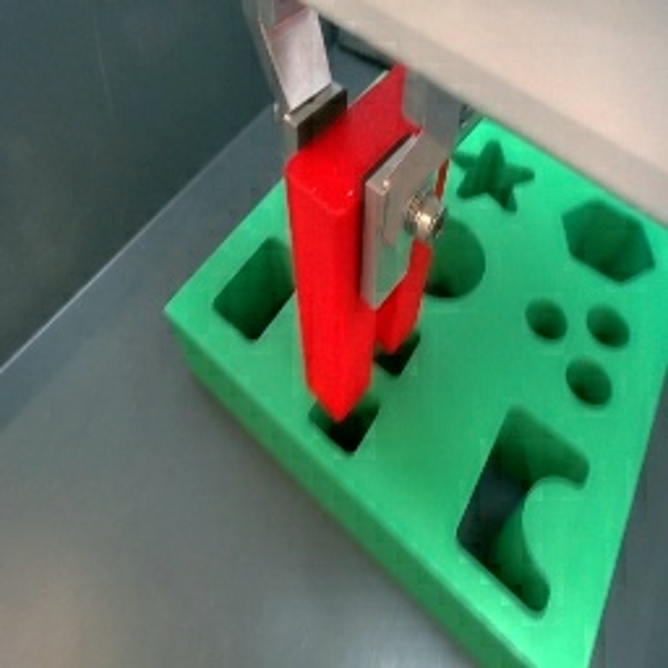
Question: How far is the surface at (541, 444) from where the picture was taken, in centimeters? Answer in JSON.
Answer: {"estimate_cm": 20.0}

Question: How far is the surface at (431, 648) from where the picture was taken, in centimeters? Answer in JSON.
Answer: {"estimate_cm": 19.5}

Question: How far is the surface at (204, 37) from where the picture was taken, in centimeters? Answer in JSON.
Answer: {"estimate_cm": 32.5}

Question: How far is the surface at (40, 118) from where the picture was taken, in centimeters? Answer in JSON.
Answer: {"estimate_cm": 25.5}

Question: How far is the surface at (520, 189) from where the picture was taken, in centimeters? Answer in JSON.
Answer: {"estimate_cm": 26.5}

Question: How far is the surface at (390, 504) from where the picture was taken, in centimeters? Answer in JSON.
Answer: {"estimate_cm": 17.8}

